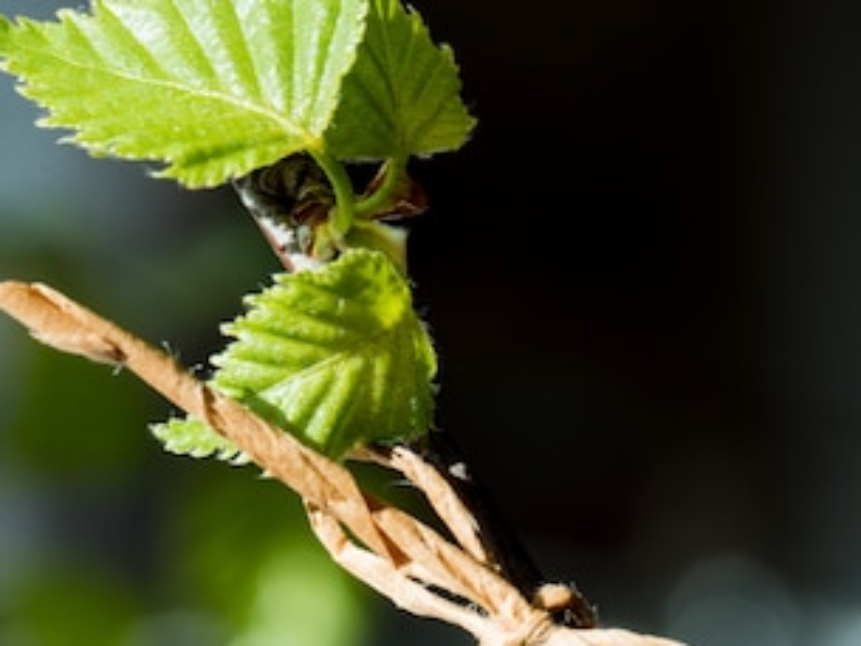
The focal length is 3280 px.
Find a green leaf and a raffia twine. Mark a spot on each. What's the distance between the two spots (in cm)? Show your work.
Green leaf: at (196, 63), depth ≈ 22.3 cm
Raffia twine: at (495, 627), depth ≈ 21.6 cm
Gap in the image plane ≈ 4.4 cm
Depth gap = 22.3 - 21.6 = 0.7 cm
Distance = √(gap in the image plane² + depth gap²) = √(4.4² + 0.7²) = 4.5 cm
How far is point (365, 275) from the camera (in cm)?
22.2
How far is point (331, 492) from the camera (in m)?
0.22
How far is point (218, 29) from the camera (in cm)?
22.2
